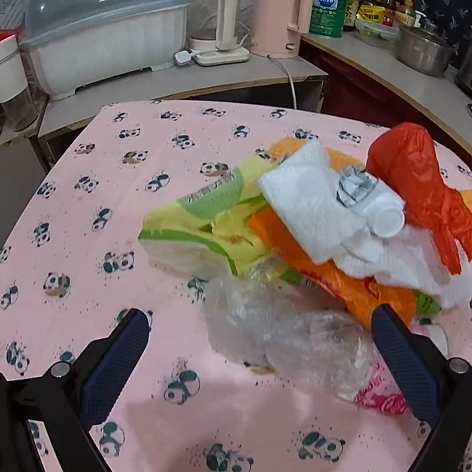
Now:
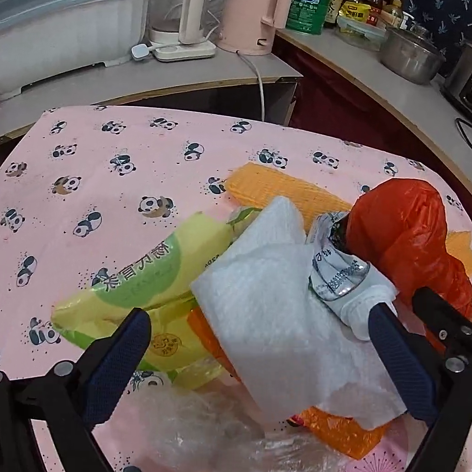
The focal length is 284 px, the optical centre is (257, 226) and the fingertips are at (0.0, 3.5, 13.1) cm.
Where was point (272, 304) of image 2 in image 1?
[311, 185]
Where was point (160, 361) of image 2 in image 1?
[227, 250]
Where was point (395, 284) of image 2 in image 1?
[402, 196]
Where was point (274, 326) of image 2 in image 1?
[313, 195]
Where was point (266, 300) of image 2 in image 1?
[307, 183]
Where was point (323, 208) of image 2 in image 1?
[348, 163]
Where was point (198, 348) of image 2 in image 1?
[257, 243]
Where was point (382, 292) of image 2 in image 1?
[390, 198]
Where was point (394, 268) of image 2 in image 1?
[397, 183]
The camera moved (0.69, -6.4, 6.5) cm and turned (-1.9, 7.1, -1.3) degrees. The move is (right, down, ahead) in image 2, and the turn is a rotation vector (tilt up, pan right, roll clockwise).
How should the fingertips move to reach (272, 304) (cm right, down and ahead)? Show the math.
Same point in image 1: (311, 185)
Lens distortion: small
Without the rotation = (311, 185) rotated by (1.9, -7.1, 1.3) degrees = (276, 177)
Shift in y = 177 - 304 = -127 px
Pixels from centre = 177 - 226 = -49 px
Depth = (focal length · move down - pixels from centre · move ahead) / shift = (284 · (-6.4) - (-49) · 6.5) / (-127) = (-1817.6 - (-318.5)) / (-127) = -1499.1 / (-127) = 11.8 cm
Right of the camera = (x - centre x) · depth / focal length = (272 - 257) · 11.8 / 284 = 0.6 cm
Down from the camera = (y - centre y) · depth / focal length = (304 - 226) · 11.8 / 284 = 3.2 cm
From the fingertips = (right, down, depth) - fingertips = (0.6, 3.2, 11.8) - (0.0, 3.5, 13.1) = (0.6, -0.3, -1.3) cm
Between the fingers? yes
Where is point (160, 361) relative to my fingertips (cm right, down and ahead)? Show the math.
Same point in image 1: (227, 250)
Lens distortion: too large to triangulate
Depth ≈ 13.8 cm
Right of the camera ≈ -5.4 cm
Down from the camera ≈ 7.5 cm
From the fingertips = (right, down, depth) - fingertips = (-5.4, 7.5, 13.8) - (0.0, 3.5, 13.1) = (-5.4, 4.0, 0.7) cm
Between the fingers? no
